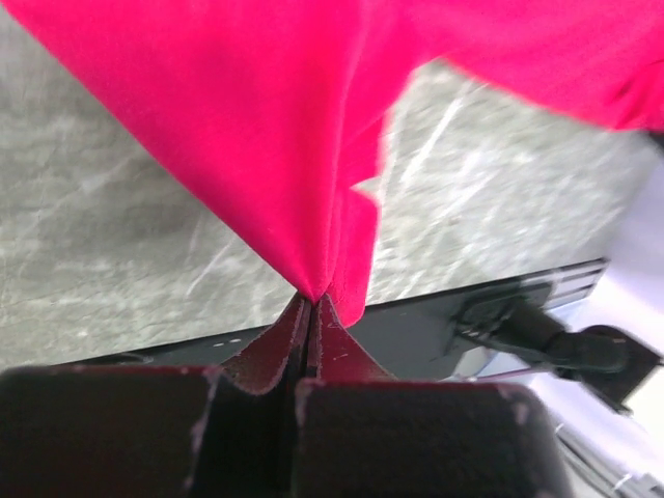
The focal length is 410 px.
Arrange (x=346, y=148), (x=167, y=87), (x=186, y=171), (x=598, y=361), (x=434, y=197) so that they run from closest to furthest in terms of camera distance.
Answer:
1. (x=167, y=87)
2. (x=186, y=171)
3. (x=346, y=148)
4. (x=434, y=197)
5. (x=598, y=361)

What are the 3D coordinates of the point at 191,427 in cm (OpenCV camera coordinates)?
(-1.1, 1.4, 3.3)

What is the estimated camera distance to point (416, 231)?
1.010 ft

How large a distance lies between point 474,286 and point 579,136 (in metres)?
0.175

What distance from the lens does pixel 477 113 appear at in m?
0.281

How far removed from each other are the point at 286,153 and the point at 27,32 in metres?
0.100

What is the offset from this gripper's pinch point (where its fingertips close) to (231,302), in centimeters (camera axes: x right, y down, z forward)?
(-5.2, 1.2, 8.8)

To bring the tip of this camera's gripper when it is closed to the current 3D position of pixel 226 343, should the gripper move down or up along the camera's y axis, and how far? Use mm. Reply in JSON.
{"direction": "down", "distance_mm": 39}

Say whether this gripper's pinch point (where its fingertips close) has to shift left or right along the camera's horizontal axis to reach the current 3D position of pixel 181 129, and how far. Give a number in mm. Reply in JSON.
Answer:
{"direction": "left", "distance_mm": 55}

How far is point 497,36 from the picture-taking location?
9.40 inches

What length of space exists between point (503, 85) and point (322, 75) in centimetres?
16.0

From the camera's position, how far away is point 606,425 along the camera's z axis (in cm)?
66.4

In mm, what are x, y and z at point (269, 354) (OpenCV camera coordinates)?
(-13, 22, 87)

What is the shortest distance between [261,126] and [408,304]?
22.3 cm

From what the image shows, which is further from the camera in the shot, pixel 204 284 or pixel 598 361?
pixel 598 361

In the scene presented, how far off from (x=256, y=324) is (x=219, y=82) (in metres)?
0.148

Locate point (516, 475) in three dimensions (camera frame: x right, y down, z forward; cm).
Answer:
(1.3, 1.6, 2.9)

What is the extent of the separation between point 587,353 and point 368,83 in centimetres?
34.3

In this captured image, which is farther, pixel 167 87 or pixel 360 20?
pixel 360 20

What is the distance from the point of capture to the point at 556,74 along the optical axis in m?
0.298

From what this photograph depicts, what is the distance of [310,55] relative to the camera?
0.176 meters

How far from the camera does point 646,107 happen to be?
0.389m

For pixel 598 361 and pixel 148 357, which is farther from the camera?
pixel 598 361

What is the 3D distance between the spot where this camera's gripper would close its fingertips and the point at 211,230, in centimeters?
8.3

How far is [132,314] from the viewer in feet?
0.667

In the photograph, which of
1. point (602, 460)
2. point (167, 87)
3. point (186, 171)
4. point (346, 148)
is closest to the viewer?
point (167, 87)

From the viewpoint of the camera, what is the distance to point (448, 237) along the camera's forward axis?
13.29 inches
